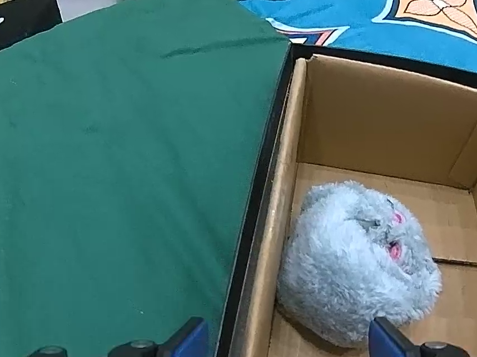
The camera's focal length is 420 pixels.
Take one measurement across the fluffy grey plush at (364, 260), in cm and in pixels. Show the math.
True span: about 8.1 cm
Edges: (331, 342), (391, 197)
Span in pixels = sqrt((391 - 331)^2 + (342 - 197)^2) = 157 px
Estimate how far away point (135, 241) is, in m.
0.266
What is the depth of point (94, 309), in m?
0.239
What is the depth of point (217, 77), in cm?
35.7
